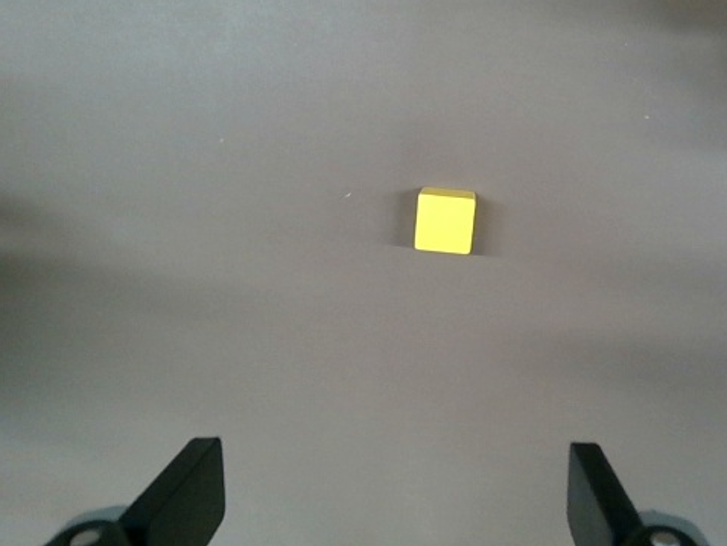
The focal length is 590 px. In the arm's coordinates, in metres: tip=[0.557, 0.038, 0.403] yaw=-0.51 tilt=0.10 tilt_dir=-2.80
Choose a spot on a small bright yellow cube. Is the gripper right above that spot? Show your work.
Small bright yellow cube: at (444, 210)
Going straight down, the gripper lands at: (452, 231)
Error right in the image ≈ -0.006 m
Error up in the image ≈ 0.019 m
Image right, in the arm's axes = (cos(yaw), sin(yaw)) = (cos(-0.51), sin(-0.51)) = (0.873, -0.488)
Image up, in the arm's axes = (-sin(yaw), cos(yaw)) = (0.488, 0.873)
Move = error right * image right + error up * image up = -0.006 * (0.873, -0.488) + 0.019 * (0.488, 0.873) = (0.004, 0.020) m
New position = tip + move = (0.557, 0.038) + (0.004, 0.020) = (0.561, 0.058) m
Length of the move = sqrt(0.004^2 + 0.020^2) = 0.02040 m
Lined up (within 0.02 m)? 0.02040 >= 0.02, so no
